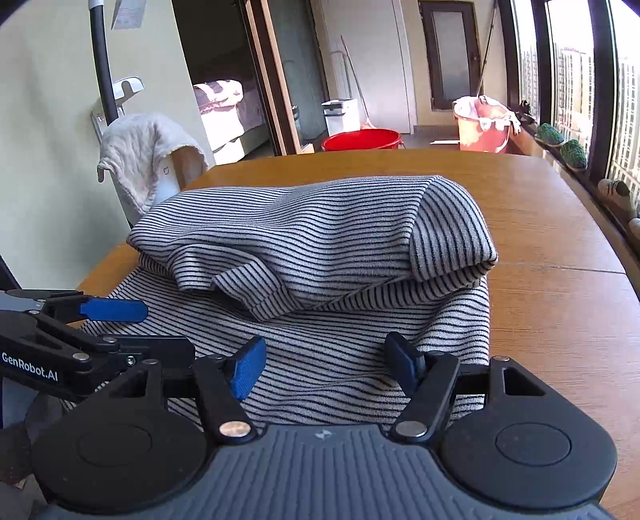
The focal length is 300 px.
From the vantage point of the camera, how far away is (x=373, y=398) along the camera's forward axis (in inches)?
5.10

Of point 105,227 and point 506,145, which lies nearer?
point 105,227

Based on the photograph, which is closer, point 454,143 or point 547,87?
point 547,87

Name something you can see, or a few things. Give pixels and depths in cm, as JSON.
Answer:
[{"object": "white towel", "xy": [147, 176], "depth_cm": 43.1}]

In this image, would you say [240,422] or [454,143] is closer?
[240,422]

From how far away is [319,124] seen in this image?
7.593 ft

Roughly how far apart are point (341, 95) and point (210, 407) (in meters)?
2.56

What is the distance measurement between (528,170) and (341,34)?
229.9 cm

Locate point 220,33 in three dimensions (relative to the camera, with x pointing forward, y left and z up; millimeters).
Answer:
(1295, 629, 1447)

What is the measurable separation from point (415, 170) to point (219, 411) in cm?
35.8

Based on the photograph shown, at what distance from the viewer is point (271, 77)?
1.41m

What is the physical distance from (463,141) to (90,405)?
2.12 metres

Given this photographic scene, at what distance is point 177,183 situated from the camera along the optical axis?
0.52 metres

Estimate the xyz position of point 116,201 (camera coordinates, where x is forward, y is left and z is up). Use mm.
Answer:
(608, 526, 181)

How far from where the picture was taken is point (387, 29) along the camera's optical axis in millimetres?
1696

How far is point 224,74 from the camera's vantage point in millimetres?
1678

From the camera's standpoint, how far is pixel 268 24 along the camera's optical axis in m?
1.22

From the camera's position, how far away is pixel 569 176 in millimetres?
941
